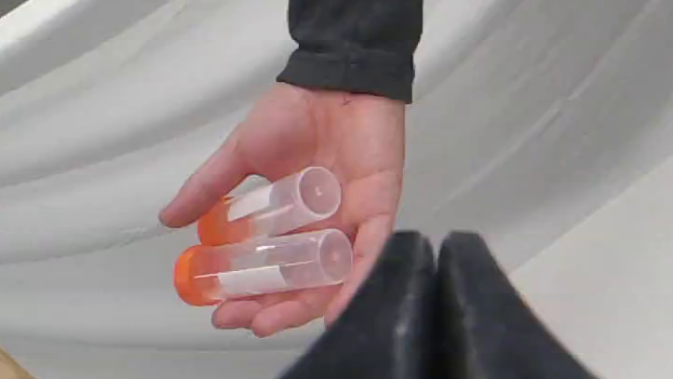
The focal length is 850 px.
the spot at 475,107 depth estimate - 107.2cm
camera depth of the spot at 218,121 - 110.6cm
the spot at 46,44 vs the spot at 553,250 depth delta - 43.0cm
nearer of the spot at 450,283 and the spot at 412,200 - The spot at 450,283
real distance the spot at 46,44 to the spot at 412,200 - 49.9cm
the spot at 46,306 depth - 124.4cm
